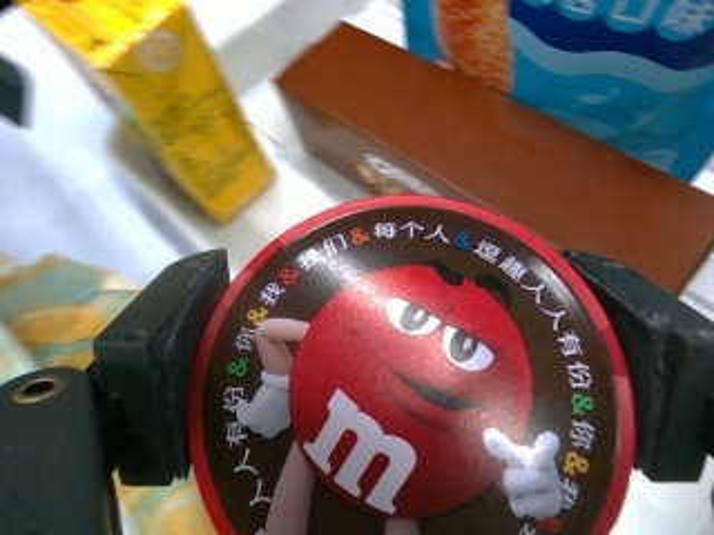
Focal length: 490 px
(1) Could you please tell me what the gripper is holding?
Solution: A round M&M's container
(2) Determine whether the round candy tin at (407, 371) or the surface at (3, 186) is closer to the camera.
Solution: The round candy tin at (407, 371).
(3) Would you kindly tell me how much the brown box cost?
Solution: I'm sorry, but I can't tell the brown box's price from the photo.
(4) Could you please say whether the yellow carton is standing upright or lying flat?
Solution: It appears to be upright
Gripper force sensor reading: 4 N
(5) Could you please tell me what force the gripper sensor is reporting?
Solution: 4 N
